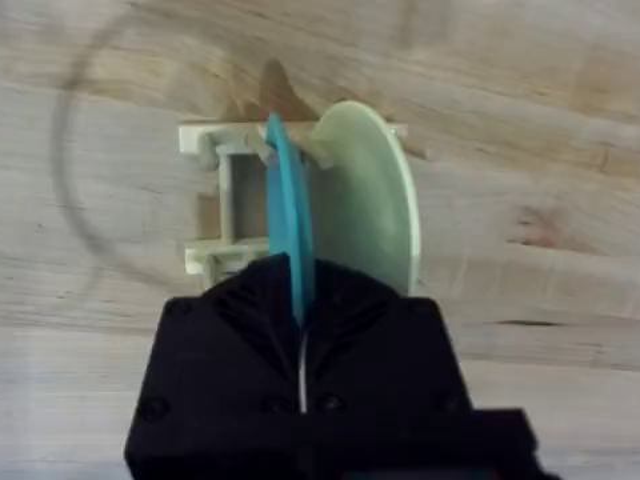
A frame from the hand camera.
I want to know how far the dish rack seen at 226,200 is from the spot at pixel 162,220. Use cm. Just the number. 3.9
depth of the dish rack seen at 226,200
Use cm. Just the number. 26.7
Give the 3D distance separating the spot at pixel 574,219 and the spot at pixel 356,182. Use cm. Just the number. 20.0
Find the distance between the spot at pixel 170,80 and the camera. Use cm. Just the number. 24.9
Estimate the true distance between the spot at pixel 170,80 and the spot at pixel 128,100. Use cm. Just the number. 2.4
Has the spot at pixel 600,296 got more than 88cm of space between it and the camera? No
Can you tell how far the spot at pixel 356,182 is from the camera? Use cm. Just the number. 22.1
